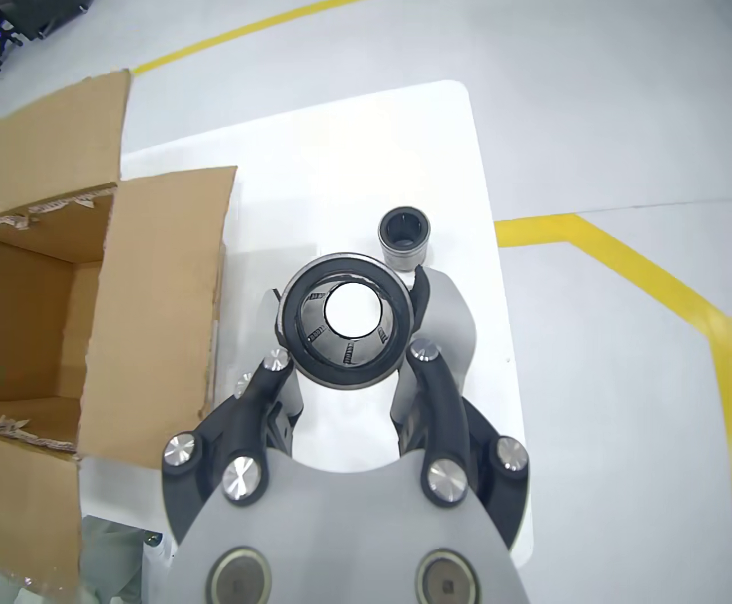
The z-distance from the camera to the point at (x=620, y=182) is 0.86 meters.
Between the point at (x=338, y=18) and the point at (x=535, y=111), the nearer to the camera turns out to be the point at (x=535, y=111).
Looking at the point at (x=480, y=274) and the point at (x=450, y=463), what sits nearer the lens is the point at (x=450, y=463).
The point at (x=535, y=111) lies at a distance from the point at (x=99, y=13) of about 3.62 meters.
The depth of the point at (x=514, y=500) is 0.06 meters.
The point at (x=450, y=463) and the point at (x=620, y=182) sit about 1.26 meters from each other.
